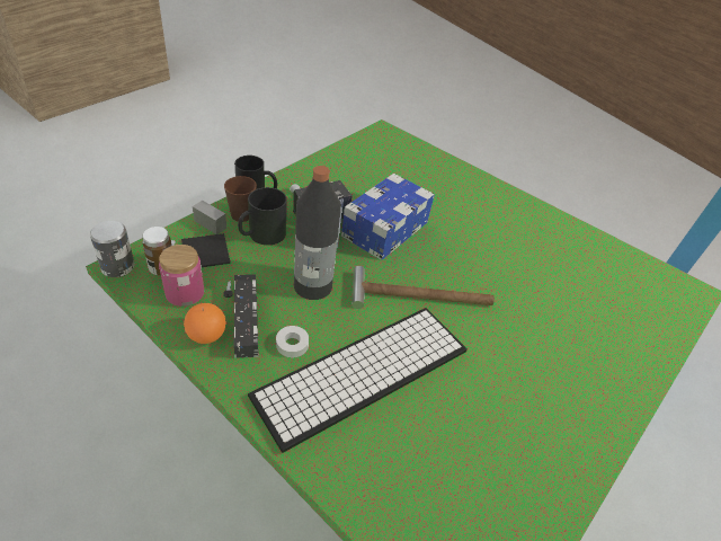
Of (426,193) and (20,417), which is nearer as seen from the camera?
(426,193)

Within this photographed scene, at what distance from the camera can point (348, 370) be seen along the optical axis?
3.354 feet

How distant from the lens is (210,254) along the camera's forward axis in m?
1.22

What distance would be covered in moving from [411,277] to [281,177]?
0.50 meters

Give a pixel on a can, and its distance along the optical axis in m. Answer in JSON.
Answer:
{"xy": [112, 248], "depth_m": 1.082}

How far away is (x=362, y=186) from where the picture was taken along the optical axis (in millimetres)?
1493

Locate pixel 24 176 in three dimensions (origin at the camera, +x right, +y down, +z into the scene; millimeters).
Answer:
(-1606, -451, 2403)

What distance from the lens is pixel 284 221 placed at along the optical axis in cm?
126.0

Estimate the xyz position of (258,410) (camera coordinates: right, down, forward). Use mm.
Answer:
(-184, 253, 941)

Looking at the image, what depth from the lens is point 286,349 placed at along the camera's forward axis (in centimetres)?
103.6

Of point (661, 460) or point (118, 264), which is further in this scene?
point (661, 460)

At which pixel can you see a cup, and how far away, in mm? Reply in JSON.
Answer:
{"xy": [239, 200], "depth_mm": 1266}

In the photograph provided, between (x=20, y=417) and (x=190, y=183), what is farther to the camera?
(x=190, y=183)

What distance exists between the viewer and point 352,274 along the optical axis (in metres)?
1.24

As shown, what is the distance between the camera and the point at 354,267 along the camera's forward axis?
4.019 ft

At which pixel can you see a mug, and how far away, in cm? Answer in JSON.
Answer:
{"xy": [266, 221], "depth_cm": 122.3}

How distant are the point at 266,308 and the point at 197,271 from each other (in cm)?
16.8

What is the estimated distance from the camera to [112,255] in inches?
43.04

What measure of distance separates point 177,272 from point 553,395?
0.78 m

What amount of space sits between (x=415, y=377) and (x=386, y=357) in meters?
0.07
